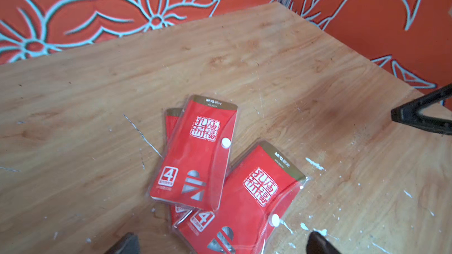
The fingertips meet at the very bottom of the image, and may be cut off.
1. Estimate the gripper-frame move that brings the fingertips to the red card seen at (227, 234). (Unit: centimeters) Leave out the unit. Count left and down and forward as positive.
[-0.5, 8.7, 6.8]
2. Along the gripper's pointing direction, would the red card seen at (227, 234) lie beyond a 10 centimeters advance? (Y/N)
N.
